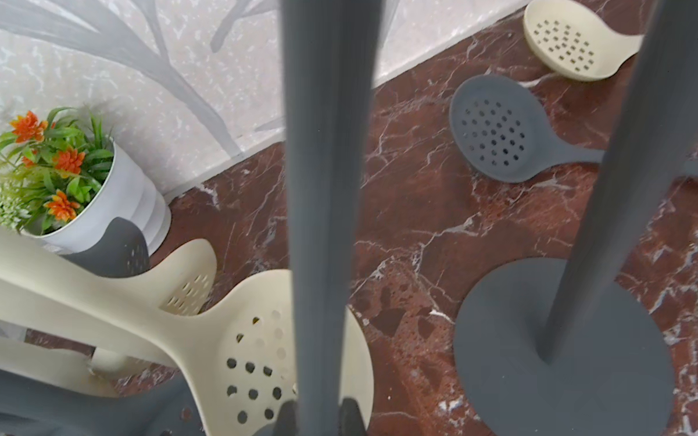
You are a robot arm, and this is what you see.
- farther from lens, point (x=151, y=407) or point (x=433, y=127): Point (x=433, y=127).
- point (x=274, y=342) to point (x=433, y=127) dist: 0.305 m.
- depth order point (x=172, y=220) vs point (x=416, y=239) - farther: Point (x=172, y=220).
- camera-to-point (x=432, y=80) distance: 0.470 m.
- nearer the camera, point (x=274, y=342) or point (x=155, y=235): Point (x=274, y=342).
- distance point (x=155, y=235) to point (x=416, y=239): 0.322 m.
